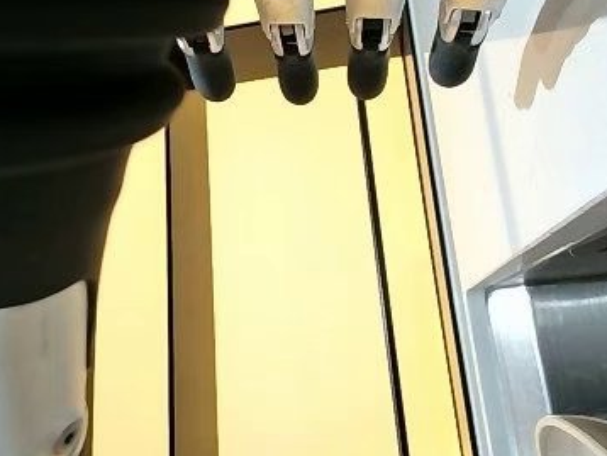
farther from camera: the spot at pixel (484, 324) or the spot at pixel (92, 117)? the spot at pixel (484, 324)
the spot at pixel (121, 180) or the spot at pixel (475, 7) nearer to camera the spot at pixel (121, 180)
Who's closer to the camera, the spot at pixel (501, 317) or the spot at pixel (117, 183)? the spot at pixel (117, 183)
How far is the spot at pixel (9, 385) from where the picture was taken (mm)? 65 mm
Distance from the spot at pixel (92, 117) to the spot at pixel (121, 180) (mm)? 12 mm
